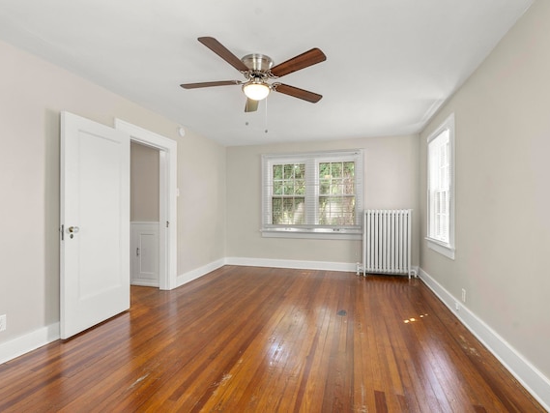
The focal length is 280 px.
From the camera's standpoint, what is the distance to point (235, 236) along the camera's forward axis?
591 centimetres

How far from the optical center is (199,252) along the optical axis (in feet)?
16.3

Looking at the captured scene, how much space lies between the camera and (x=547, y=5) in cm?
164

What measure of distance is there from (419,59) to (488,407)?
2577 mm

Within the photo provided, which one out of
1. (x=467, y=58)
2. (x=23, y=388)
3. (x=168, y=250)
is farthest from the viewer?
(x=168, y=250)

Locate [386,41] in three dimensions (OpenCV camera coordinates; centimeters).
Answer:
(86, -127, 215)

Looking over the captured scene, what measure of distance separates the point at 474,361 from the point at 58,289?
11.7 feet

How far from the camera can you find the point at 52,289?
8.64ft

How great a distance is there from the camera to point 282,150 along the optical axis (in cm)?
558

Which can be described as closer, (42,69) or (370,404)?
(370,404)

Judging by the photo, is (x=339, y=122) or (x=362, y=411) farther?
(x=339, y=122)

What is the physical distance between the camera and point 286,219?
564 centimetres

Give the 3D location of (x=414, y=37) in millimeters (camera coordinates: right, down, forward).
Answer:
(1046, -1268, 2097)

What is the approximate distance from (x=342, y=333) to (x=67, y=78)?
139 inches

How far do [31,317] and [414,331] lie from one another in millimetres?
3401

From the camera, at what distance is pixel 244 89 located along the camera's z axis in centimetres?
241

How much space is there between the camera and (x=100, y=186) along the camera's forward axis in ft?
9.79

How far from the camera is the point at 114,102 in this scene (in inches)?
129

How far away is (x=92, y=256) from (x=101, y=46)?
1.92 meters

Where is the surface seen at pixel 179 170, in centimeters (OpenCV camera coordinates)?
(-146, -55, 440)

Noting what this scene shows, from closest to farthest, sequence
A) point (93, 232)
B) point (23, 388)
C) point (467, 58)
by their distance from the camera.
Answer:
point (23, 388) → point (467, 58) → point (93, 232)

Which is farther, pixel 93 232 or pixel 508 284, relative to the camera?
pixel 93 232

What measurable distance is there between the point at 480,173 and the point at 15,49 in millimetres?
4053
